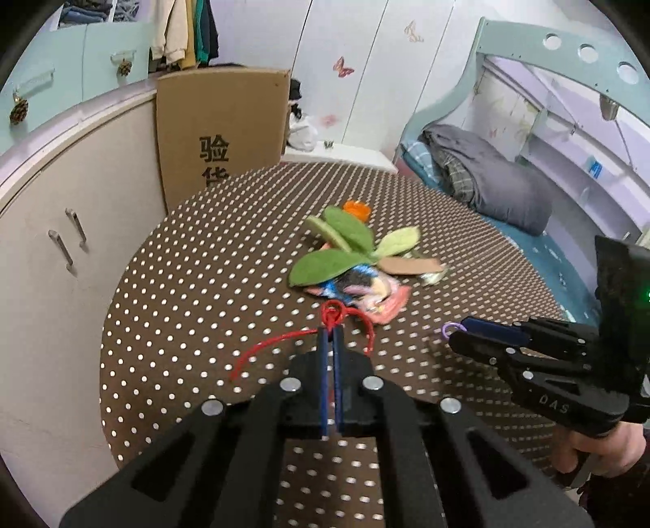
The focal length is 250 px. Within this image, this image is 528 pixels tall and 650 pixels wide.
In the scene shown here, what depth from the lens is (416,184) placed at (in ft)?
1.364

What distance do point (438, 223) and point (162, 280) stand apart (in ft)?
1.132

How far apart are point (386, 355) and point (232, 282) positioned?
0.133 meters

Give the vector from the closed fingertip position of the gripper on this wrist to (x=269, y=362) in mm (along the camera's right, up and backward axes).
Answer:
(-37, -25, -23)

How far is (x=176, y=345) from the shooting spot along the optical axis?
143mm

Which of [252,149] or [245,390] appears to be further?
[252,149]

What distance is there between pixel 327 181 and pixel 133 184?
2.144ft

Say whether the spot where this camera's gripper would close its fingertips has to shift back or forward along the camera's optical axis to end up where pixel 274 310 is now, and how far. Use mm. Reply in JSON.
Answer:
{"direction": "forward", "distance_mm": 52}

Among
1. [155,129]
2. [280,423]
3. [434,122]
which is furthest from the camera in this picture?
[434,122]

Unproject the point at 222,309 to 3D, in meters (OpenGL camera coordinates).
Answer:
(-0.077, -0.028, -0.172)

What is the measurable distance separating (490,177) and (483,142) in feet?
1.872

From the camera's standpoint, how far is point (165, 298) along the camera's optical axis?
0.540 feet

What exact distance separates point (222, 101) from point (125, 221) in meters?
0.469

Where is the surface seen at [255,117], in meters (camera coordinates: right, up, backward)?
(-0.226, 0.487, -0.662)

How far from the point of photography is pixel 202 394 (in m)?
0.127

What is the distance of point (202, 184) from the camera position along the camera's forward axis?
2.624 feet

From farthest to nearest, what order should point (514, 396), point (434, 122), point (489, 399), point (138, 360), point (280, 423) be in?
point (434, 122) → point (489, 399) → point (138, 360) → point (514, 396) → point (280, 423)

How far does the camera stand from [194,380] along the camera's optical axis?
0.430ft

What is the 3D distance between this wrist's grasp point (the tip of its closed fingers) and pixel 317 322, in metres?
0.053

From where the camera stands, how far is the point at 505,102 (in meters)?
1.183

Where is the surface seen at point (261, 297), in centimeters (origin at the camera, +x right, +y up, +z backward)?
(-5.1, -2.0, -18.7)

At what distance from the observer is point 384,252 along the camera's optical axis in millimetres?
235

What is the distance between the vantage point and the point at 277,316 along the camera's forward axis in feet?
0.589

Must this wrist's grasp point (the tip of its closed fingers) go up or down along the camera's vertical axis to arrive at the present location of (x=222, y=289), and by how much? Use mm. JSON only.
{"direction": "up", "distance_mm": 20}

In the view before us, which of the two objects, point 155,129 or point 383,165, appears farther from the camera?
point 383,165

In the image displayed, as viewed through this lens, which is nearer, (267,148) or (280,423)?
(280,423)

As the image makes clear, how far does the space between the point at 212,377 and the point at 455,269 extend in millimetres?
268
